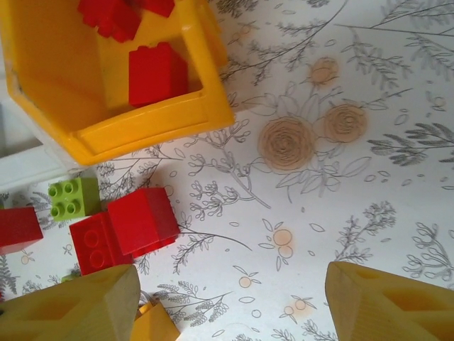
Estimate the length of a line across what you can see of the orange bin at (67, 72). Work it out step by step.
Physical size ≈ 12.7 cm
Edge pixels: (7, 82), (220, 82)
Size in pixels = 220 - 7 = 213 px
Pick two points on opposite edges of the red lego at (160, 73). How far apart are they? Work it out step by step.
Physical size ≈ 4.2 cm
Edge pixels: (129, 75), (187, 73)
Size in pixels = sqrt((187 - 129)^2 + (75 - 73)^2) = 58 px
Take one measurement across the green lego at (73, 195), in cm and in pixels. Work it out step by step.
Physical size ≈ 3.0 cm
Edge pixels: (71, 180), (77, 217)
Size in pixels = sqrt((77 - 71)^2 + (217 - 180)^2) = 37 px
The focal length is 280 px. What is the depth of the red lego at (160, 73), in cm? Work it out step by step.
Depth = focal length * physical size / size in pixels = 280 * 4.2 / 58 = 20.3 cm
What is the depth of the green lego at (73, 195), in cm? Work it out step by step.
Depth = focal length * physical size / size in pixels = 280 * 3.0 / 37 = 22.7 cm
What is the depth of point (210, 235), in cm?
20.7
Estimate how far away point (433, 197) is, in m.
0.17
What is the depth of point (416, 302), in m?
0.07
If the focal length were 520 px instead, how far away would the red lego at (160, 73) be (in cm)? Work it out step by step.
Depth = focal length * physical size / size in pixels = 520 * 4.2 / 58 = 37.7 cm
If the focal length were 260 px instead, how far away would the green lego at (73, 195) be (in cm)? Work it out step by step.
Depth = focal length * physical size / size in pixels = 260 * 3.0 / 37 = 21.1 cm
